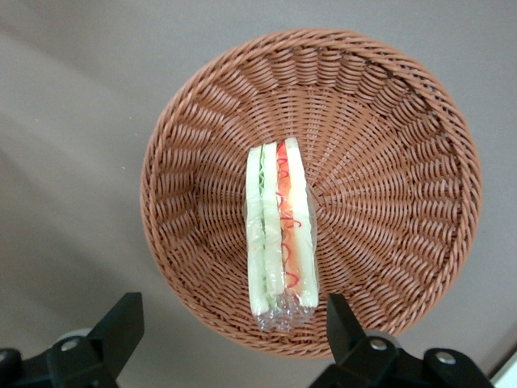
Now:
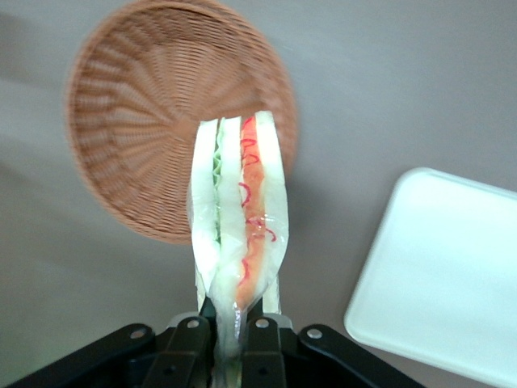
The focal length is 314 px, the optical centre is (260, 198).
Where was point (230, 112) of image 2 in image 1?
[365, 196]
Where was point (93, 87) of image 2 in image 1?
[197, 117]
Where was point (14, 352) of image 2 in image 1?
out of view
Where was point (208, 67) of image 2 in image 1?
[355, 133]
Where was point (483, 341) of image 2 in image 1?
out of view
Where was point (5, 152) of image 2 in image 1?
[29, 155]
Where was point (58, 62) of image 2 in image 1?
[146, 62]
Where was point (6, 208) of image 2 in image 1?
[7, 226]
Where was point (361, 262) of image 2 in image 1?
out of view
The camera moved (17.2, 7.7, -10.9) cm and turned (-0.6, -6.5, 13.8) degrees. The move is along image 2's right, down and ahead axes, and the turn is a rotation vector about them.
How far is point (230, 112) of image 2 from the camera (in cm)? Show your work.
In image 1: (365, 196)
Lens distortion: small
Without the rotation = (365, 196) rotated by (0.6, 6.5, -13.8) degrees = (402, 162)
Disparity in x = 402 − 230 = 172 px
Pixels from centre = 402 − 260 = 142 px
Depth = (focal length × move right − pixels from centre × move ahead) ÷ disparity = (314 × 17.2 − 142 × (-10.9)) ÷ 172 = (5400.8 − (-1547.8)) ÷ 172 = 6948.6 ÷ 172 = 40.4 cm
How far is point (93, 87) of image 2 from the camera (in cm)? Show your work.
In image 1: (197, 117)
Lens distortion: small
Without the rotation = (197, 117) rotated by (0.6, 6.5, -13.8) degrees = (215, 128)
Disparity in x = 215 − 93 = 122 px
Pixels from centre = 215 − 260 = -45 px
Depth = (focal length × move right − pixels from centre × move ahead) ÷ disparity = (314 × 17.2 − (-45) × (-10.9)) ÷ 122 = (5400.8 − 490.5) ÷ 122 = 4910.3 ÷ 122 = 40.2 cm
